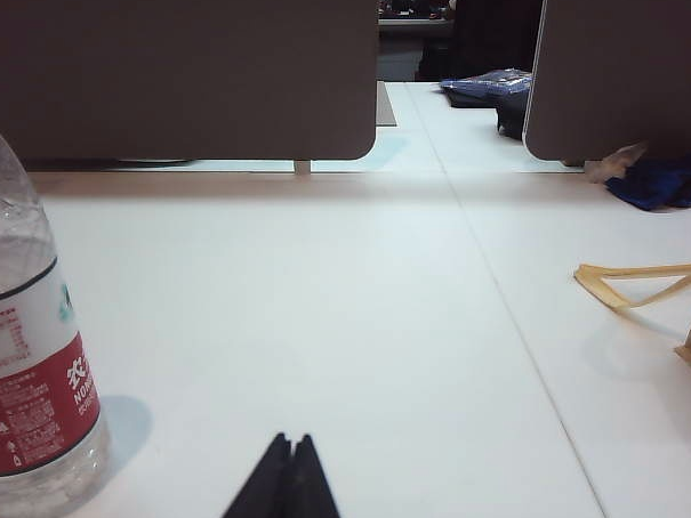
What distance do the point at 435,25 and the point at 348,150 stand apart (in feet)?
10.24

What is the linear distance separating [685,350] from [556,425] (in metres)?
0.13

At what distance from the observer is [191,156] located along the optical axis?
2.308 feet

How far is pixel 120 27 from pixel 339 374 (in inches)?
20.21

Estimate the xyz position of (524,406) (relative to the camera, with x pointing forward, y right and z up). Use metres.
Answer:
(0.328, 0.113, -0.093)

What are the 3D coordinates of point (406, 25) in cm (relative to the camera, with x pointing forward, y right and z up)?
(345.1, 40.2, 155.1)

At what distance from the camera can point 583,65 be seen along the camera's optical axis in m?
0.64

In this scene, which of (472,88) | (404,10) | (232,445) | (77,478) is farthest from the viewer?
(404,10)

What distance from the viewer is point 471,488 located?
0.28m

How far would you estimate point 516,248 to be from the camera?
52.4cm

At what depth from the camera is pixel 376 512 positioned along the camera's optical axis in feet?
0.86

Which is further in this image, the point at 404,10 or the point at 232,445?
the point at 404,10

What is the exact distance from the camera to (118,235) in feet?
1.80

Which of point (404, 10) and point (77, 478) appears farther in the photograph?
point (404, 10)

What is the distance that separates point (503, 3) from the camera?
265.0 cm

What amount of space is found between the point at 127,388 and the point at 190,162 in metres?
0.49

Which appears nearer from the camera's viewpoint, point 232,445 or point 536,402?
point 232,445

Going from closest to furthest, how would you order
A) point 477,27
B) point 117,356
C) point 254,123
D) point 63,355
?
point 63,355, point 117,356, point 254,123, point 477,27

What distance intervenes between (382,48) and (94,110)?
333.6 centimetres

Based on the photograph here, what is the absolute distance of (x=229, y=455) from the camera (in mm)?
295

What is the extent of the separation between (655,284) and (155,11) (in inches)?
23.73

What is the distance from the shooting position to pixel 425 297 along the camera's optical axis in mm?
443

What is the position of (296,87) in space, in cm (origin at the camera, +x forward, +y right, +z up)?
(65.2, -6.2, 21.6)
